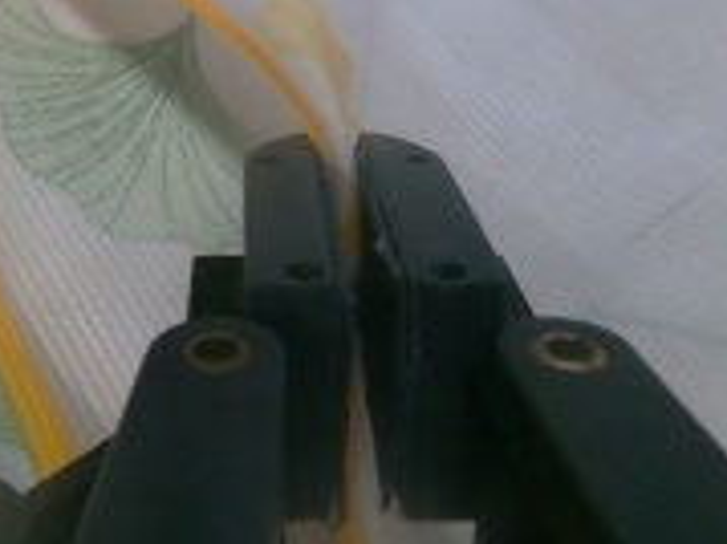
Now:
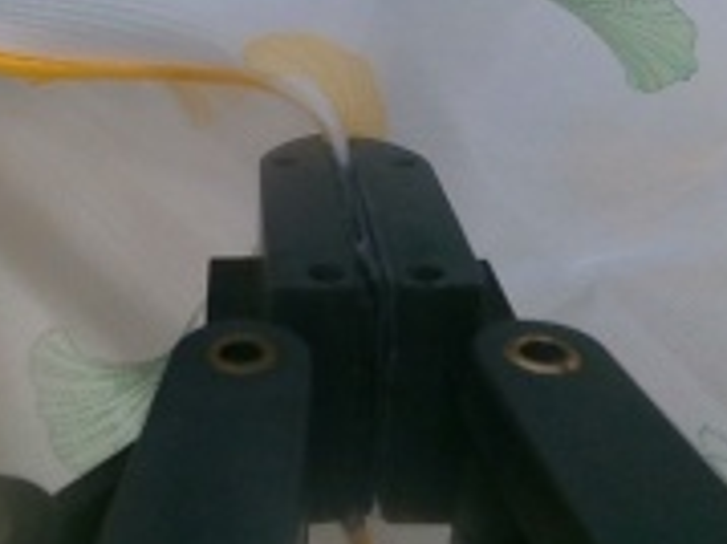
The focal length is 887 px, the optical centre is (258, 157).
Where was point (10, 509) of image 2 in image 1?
on the gripper
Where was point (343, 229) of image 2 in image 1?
on the gripper
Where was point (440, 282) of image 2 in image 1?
on the gripper
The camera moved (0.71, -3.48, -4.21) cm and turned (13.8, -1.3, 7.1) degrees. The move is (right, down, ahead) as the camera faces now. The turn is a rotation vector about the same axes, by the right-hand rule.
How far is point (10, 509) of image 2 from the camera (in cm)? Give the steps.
Match in image 1: it moves with the camera, so can't triangulate
Estimated depth ≈ 5.7 cm
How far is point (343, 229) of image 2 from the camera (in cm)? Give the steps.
Match in image 1: it moves with the camera, so can't triangulate
Estimated depth ≈ 8.9 cm
